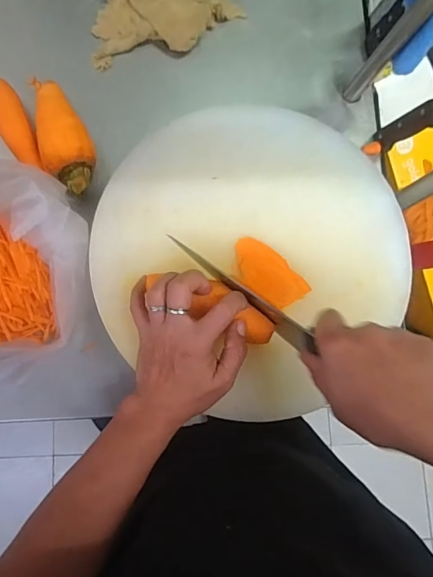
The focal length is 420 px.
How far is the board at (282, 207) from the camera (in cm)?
47.2
